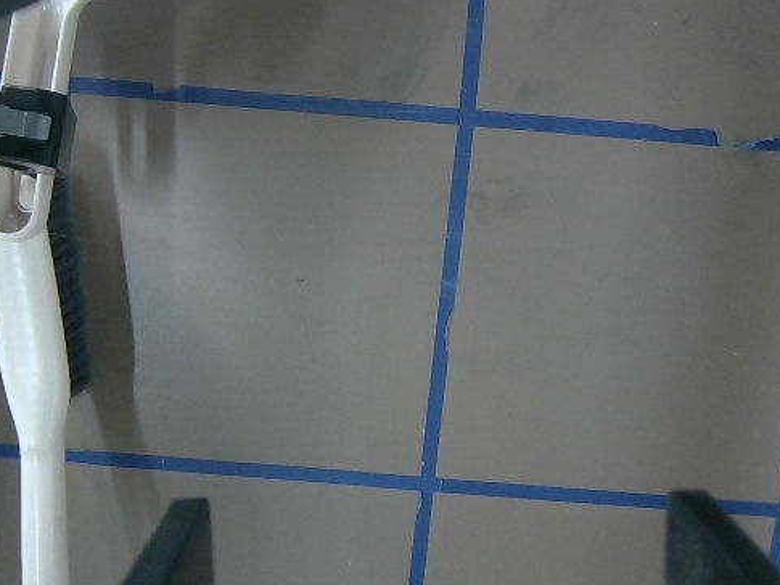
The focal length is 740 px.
How far should I advance the hand so its fingertips are level with the white brush handle at (10, 200)?
250 millimeters.
Looking at the gripper, is the white brush handle at (10, 200) off to its left or its right?
Left.
